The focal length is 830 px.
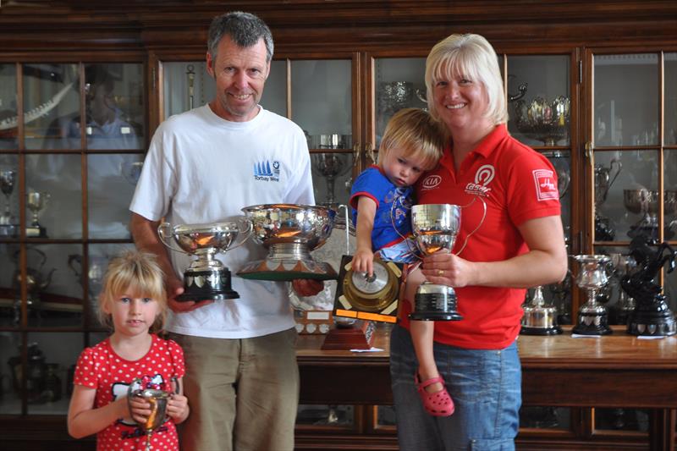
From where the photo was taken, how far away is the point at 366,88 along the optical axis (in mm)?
3377

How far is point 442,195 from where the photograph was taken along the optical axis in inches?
66.0

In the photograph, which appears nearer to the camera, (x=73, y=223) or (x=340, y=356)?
(x=340, y=356)

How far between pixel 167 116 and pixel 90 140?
0.38 meters

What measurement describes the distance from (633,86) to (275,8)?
58.8 inches

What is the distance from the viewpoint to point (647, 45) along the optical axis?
3.30m

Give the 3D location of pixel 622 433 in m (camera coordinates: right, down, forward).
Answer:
(1.16, 0.85, 3.36)

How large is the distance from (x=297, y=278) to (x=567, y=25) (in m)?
1.91

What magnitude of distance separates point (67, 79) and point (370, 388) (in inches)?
78.6

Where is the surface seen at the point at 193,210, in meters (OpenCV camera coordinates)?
(-0.34, -0.04, 1.93)

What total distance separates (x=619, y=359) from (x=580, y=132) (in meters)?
1.27

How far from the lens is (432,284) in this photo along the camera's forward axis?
1594 millimetres

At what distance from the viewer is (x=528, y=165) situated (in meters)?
1.57

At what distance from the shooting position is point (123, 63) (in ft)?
11.5

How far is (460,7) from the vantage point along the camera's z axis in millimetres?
3223

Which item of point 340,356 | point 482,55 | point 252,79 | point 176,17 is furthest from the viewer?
point 176,17

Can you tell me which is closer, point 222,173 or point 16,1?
point 222,173

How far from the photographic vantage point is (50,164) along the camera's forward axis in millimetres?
3566

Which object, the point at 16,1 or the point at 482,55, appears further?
the point at 16,1

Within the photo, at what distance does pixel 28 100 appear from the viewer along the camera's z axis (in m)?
3.54

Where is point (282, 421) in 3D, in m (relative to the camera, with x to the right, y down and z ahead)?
(-0.13, 0.47, 1.97)

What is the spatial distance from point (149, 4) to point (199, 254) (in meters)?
1.79

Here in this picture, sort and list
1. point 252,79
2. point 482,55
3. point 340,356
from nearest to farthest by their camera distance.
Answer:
point 482,55
point 252,79
point 340,356
